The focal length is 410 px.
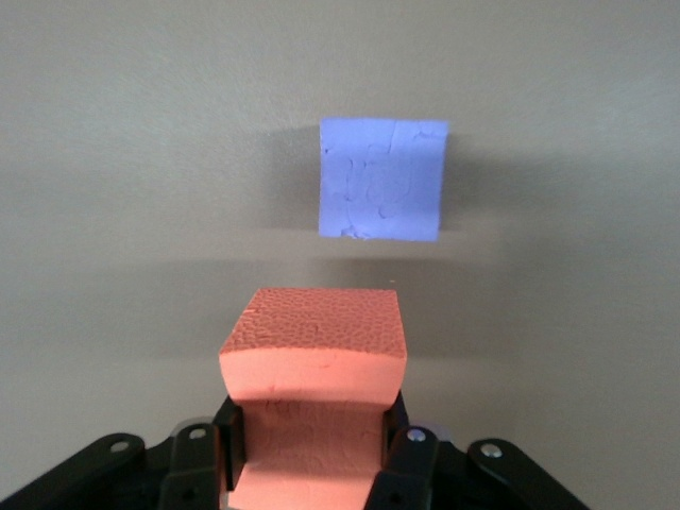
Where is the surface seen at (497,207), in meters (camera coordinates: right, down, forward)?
(0.099, -0.033, 0.263)

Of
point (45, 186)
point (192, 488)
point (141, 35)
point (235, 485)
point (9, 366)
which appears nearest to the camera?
point (192, 488)

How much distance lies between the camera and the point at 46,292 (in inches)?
10.95

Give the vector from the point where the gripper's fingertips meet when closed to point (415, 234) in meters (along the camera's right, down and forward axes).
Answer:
(0.047, -0.075, 0.045)

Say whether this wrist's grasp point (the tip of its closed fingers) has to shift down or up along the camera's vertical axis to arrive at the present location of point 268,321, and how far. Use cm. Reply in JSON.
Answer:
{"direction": "up", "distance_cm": 3.9}

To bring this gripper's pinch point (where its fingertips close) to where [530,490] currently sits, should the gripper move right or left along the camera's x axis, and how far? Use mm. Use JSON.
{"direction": "right", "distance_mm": 53}

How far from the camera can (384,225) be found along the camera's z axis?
0.684 ft

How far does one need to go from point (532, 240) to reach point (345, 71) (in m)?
0.160

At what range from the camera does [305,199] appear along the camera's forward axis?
0.861 feet

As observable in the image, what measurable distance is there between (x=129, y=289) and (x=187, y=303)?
0.040m

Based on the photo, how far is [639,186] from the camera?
0.260 meters

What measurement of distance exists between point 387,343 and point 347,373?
0.016 meters

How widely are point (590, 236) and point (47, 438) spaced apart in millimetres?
414

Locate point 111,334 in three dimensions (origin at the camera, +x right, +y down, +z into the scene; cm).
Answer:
(-16.2, 5.2, 28.6)

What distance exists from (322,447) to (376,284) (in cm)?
14.7

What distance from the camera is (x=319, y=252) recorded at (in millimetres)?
271

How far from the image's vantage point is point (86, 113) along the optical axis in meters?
0.249

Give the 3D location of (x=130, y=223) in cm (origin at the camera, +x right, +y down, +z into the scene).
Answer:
(-13.9, -2.3, 26.6)

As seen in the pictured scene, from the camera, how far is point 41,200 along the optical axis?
26.2 cm

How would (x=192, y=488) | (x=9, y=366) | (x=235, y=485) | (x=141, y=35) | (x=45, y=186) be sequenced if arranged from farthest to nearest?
1. (x=9, y=366)
2. (x=45, y=186)
3. (x=141, y=35)
4. (x=235, y=485)
5. (x=192, y=488)

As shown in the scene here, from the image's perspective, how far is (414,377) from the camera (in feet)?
0.964

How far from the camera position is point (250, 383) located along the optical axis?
135 millimetres

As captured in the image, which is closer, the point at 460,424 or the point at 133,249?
the point at 133,249

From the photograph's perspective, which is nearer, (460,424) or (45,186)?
(45,186)

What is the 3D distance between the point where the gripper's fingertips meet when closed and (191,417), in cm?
18.0

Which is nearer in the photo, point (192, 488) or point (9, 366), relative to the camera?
point (192, 488)
